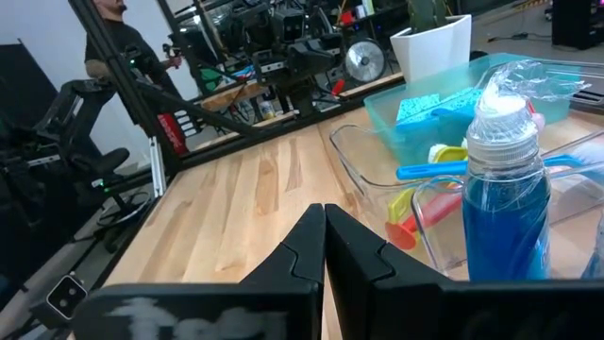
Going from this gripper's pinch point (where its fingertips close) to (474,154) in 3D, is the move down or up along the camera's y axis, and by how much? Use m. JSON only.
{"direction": "up", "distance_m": 0.025}

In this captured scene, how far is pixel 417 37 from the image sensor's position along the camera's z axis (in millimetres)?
552

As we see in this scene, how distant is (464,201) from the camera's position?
0.172m

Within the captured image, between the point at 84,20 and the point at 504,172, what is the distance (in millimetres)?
777

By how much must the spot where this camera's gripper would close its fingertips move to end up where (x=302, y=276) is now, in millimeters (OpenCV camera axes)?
(-10, 3, -48)

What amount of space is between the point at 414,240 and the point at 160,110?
0.672 meters

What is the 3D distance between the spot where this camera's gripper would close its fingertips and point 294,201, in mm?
361

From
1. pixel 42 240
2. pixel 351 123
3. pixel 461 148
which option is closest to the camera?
pixel 461 148

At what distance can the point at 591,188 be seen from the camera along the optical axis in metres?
0.296

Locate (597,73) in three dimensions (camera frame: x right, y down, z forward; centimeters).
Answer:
(40.2, -12.8, 41.1)

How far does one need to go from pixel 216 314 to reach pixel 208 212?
1.718ft

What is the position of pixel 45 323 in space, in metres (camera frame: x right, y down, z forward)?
(-0.306, 0.187, 0.366)

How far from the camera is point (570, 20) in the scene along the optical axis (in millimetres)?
2844

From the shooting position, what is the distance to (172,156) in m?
0.764

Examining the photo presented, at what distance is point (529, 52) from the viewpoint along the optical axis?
3.139 metres

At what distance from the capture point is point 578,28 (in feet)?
9.175

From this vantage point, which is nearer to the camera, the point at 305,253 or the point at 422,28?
the point at 305,253

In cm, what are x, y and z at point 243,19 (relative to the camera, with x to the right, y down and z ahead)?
(-10.4, -27.3, 56.3)

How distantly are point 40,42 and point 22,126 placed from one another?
3142mm

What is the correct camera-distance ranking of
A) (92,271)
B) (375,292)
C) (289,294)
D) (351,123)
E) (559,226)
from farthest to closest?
(92,271), (351,123), (559,226), (375,292), (289,294)

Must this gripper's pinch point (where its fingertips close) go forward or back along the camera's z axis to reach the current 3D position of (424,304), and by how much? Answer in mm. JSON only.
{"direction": "back", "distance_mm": 66}

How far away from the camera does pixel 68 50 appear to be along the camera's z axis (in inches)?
121.21

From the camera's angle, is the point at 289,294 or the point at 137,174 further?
the point at 137,174

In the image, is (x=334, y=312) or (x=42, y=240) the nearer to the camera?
(x=334, y=312)

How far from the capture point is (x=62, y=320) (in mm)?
369

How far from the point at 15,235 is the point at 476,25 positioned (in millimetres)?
6307

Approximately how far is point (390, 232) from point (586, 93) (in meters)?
0.370
